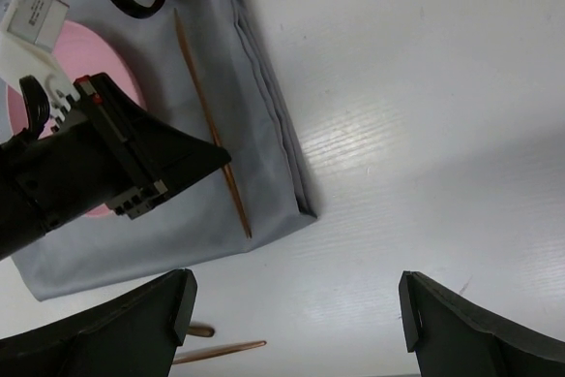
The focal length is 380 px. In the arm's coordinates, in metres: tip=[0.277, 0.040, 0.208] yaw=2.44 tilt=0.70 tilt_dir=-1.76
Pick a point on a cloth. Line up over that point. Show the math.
Cloth: pixel (92, 252)
Spot straight below the gripper: (393, 195)
Error right in the image ~ -0.369 m
Error up in the image ~ -0.095 m
Image right, in the arm's axes = (cos(yaw), sin(yaw)) = (cos(2.44), sin(2.44)) = (-0.764, 0.645)
Image up, in the arm's axes = (-sin(yaw), cos(yaw)) = (-0.645, -0.764)
Move = error right * image right + error up * image up = -0.369 * (-0.764, 0.645) + (-0.095) * (-0.645, -0.764) = (0.343, -0.165) m
New position = tip + move = (0.277, 0.040) + (0.343, -0.165) = (0.620, -0.125) m
Length of the move = sqrt(0.343**2 + (-0.165)**2) = 0.381 m
Lined up to begin with (within 0.02 m)? 0.381 >= 0.02, so no
